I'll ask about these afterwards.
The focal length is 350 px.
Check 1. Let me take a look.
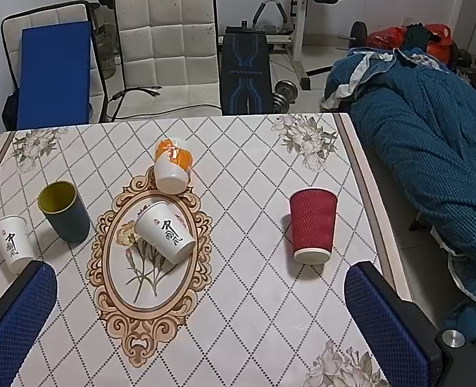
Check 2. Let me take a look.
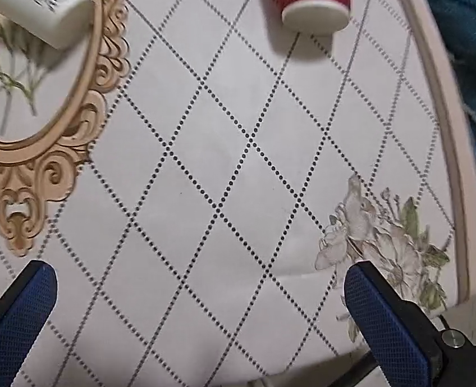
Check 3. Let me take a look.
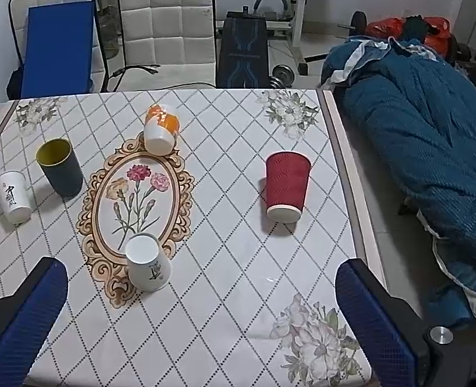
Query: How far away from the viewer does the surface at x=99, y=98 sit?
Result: about 31.7 inches
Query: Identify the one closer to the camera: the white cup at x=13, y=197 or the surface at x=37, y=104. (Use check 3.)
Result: the white cup at x=13, y=197
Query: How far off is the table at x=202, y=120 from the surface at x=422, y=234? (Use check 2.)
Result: about 9.0 inches
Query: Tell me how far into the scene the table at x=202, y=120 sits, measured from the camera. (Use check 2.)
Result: about 10.7 inches
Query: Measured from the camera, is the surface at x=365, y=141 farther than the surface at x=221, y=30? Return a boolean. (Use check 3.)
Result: false
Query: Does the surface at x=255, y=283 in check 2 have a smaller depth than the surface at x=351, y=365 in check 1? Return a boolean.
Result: true
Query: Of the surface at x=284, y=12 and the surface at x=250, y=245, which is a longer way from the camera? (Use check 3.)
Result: the surface at x=284, y=12
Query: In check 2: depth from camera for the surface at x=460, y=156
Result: about 12.2 inches
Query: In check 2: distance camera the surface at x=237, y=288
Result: about 10.5 inches
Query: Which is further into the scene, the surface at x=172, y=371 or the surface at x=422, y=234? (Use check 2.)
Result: the surface at x=422, y=234
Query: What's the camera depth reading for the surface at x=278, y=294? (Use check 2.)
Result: about 10.7 inches
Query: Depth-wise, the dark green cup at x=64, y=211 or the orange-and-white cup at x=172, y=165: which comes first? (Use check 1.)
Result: the dark green cup
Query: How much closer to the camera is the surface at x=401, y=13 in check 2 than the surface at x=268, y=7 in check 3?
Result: 75.1 inches
